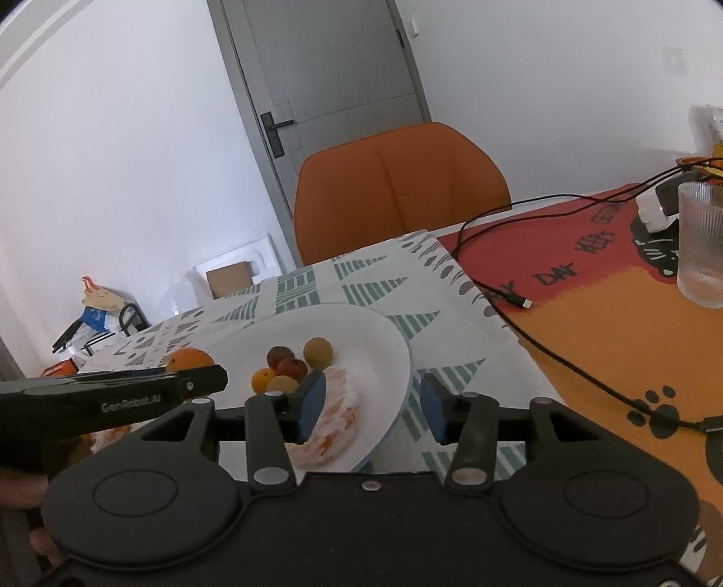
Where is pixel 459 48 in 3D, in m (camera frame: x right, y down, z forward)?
(0.318, -0.915, 0.951)

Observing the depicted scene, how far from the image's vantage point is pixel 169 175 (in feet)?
4.567

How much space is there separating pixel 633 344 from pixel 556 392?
0.097 meters

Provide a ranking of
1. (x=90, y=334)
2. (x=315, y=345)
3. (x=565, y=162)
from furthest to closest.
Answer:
(x=90, y=334) > (x=565, y=162) > (x=315, y=345)

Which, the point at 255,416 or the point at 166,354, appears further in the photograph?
the point at 166,354

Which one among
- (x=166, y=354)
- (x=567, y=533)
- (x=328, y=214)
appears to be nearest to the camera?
(x=567, y=533)

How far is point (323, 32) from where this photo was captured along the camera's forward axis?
123.0 centimetres

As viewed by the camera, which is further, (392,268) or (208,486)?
(392,268)

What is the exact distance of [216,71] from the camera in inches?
47.94

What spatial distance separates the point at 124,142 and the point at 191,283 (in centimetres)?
86.0

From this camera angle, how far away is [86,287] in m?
1.449

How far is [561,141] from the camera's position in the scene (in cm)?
72.4

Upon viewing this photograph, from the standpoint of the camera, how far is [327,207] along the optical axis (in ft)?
2.235

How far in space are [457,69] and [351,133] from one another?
61.1 cm

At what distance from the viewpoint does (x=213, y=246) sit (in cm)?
159.8

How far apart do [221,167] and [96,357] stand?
1.241 m

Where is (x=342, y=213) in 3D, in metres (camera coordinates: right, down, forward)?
(-0.062, -0.180, 0.692)

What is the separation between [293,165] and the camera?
1.503 meters

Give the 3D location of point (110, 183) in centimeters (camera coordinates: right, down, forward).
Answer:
(-138.8, -61.7, 131.7)

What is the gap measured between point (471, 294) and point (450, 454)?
0.151 m

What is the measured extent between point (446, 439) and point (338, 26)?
1.776 meters

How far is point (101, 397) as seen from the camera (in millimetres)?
108

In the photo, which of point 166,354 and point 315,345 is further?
point 166,354
